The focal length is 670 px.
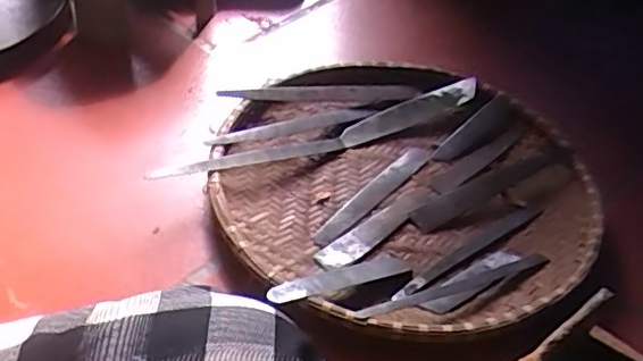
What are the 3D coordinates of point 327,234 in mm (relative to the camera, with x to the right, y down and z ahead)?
(5, 45, 555)

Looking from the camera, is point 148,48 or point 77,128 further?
point 148,48

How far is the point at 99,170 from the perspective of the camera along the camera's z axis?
579 mm

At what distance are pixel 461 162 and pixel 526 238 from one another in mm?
98

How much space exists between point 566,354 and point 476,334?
0.07 m

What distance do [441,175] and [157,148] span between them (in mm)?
261

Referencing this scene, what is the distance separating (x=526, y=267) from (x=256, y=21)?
0.41 metres

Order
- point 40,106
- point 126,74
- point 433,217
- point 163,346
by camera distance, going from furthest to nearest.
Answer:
point 126,74
point 40,106
point 433,217
point 163,346

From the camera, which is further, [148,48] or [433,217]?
[148,48]

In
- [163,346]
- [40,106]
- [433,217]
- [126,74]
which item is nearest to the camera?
[163,346]

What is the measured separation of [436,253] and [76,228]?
0.29 metres

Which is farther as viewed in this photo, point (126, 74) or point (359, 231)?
point (126, 74)

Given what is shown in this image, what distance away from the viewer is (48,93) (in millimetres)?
656

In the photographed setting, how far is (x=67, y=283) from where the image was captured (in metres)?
0.50

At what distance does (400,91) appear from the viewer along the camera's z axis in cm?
67.3

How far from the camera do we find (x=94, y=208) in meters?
0.55

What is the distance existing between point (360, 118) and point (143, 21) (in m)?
0.28

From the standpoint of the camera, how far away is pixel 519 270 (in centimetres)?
53.7

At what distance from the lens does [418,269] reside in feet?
1.75

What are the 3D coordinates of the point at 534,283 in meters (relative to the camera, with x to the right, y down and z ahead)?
(0.167, 0.081, 0.526)

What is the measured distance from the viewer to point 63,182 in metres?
0.56

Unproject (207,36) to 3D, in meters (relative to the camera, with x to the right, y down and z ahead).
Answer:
(-0.127, -0.160, 0.745)

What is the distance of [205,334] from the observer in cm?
31.6
